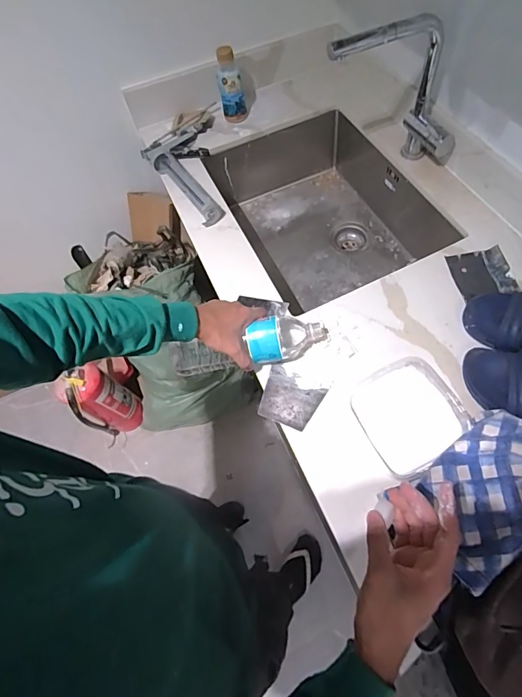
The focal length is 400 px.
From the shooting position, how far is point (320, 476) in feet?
2.04

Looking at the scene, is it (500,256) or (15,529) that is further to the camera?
(500,256)

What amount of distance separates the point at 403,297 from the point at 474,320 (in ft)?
0.42

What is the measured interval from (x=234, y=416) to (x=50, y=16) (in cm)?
127.9

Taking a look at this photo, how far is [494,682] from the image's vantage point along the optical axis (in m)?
0.43

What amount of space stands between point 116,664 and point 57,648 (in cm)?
4.3

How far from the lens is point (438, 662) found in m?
0.50

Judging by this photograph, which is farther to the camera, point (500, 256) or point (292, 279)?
point (292, 279)

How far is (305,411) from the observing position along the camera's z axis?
2.163 feet

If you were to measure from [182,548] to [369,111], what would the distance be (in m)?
1.05

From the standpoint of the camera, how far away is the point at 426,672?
50.8 centimetres

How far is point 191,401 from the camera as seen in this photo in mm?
1457

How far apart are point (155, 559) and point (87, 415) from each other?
102.6cm

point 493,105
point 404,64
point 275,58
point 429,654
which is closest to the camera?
point 429,654

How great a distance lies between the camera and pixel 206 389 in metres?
1.45

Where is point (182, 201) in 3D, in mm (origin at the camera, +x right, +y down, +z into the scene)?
(-180, -343, 901)

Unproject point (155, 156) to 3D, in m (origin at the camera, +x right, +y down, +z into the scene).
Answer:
(-0.254, -0.468, 0.932)

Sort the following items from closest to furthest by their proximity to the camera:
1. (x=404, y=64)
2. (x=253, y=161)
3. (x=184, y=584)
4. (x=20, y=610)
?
(x=20, y=610), (x=184, y=584), (x=404, y=64), (x=253, y=161)

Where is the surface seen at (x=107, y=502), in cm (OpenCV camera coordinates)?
(-13.7, 13.5, 38.8)

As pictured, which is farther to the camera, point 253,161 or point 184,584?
point 253,161

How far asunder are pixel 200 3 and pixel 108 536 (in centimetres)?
113.2

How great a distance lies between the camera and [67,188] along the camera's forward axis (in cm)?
113.8

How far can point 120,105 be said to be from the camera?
0.98 meters
